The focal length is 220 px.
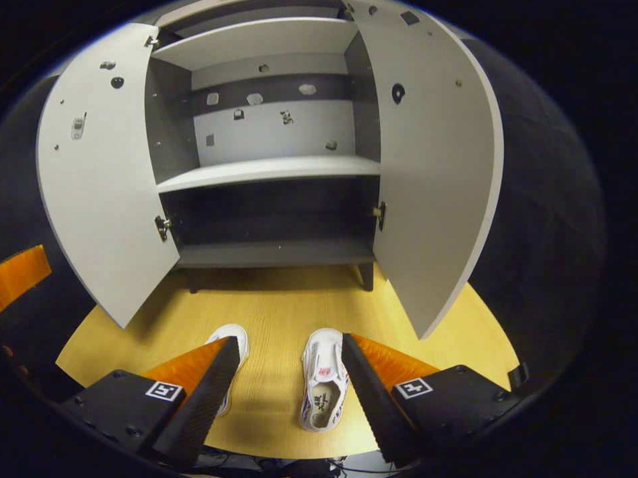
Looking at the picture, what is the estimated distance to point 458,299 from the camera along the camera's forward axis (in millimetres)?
465

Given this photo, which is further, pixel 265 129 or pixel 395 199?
pixel 265 129

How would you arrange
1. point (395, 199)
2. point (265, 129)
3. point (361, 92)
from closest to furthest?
point (395, 199) < point (361, 92) < point (265, 129)

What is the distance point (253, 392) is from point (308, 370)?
0.363ft

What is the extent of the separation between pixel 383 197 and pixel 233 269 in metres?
0.46

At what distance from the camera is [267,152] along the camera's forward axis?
0.58 metres

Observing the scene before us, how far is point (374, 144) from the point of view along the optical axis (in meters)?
0.42

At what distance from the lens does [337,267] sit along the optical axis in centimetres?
60.3

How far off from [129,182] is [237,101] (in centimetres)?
43.3

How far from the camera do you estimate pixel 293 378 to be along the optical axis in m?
0.29

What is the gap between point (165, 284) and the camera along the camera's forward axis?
49.4 cm

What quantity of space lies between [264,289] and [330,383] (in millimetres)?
330

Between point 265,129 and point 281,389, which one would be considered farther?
point 265,129

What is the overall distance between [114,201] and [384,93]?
0.50 meters

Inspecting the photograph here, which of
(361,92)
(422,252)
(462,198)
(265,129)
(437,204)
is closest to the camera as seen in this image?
(462,198)

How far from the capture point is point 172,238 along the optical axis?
0.41 m

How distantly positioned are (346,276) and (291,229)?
0.21m

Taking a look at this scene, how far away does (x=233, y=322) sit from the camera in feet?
1.34

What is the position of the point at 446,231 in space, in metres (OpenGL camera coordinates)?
(0.142, 0.009, -0.205)

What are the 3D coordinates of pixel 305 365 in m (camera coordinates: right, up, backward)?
(-0.014, -0.240, -0.297)

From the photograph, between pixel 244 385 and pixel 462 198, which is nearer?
pixel 462 198

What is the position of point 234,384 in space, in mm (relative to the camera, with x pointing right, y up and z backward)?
(-135, -291, -267)

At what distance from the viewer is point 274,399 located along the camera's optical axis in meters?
0.25
